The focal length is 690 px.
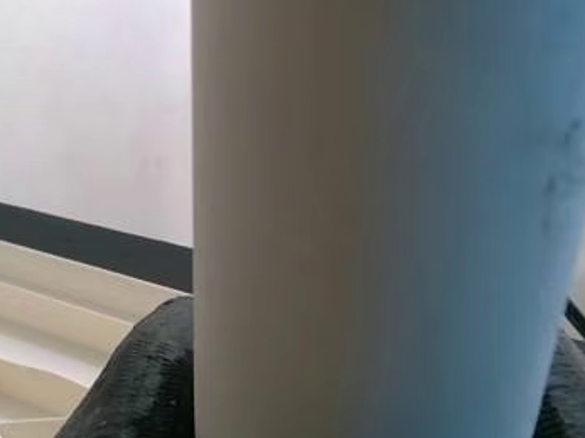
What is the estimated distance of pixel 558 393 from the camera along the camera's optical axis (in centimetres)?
6.5

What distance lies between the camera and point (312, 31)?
0.053 metres

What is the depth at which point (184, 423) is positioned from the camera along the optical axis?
0.063 meters

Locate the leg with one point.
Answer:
[385,214]

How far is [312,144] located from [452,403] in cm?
2.3

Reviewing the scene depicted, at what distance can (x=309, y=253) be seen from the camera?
0.182 ft

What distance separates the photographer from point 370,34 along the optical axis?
5.2 cm

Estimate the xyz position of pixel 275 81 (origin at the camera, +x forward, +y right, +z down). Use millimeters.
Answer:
(56, -1, -11)

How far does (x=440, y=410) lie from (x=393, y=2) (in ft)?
0.103

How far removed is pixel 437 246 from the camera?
5.5 cm

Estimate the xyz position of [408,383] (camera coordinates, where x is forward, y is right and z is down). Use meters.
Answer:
(0.053, 0.009, 0.013)

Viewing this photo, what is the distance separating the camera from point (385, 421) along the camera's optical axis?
0.175ft

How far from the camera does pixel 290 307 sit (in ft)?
0.178
